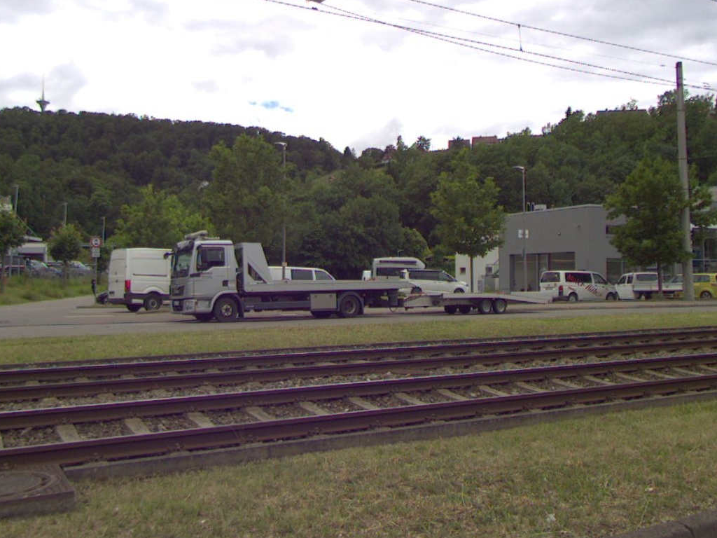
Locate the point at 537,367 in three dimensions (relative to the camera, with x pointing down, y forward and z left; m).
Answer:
(1.32, 10.03, -2.47)

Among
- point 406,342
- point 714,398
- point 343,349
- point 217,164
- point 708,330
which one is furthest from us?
point 217,164

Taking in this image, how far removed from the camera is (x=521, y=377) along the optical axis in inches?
383

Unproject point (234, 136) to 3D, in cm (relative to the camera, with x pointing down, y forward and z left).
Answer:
(-532, 2840, 522)

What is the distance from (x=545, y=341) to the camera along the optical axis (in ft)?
46.9

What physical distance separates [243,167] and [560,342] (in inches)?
683

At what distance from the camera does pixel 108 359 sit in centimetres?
1035

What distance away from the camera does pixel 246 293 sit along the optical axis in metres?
21.9

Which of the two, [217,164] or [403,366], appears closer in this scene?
[403,366]

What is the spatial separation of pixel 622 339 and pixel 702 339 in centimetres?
253

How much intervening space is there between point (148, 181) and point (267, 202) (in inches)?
406

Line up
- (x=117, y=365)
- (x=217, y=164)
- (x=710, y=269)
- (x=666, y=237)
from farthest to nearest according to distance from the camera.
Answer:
(x=710, y=269), (x=666, y=237), (x=217, y=164), (x=117, y=365)

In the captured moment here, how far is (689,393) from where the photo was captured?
7.97m

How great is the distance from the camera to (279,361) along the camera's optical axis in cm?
1102

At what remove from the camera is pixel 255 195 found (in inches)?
1080

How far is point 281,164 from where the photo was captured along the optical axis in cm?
2865

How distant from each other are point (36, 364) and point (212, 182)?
65.9 feet

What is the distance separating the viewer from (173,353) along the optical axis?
36.0 feet

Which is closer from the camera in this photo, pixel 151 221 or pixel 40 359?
pixel 40 359

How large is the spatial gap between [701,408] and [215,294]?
16304mm

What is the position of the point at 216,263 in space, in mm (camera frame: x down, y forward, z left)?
(-176, 21293, 4486)

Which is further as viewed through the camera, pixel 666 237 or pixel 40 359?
pixel 666 237

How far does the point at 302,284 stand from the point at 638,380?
49.1 feet
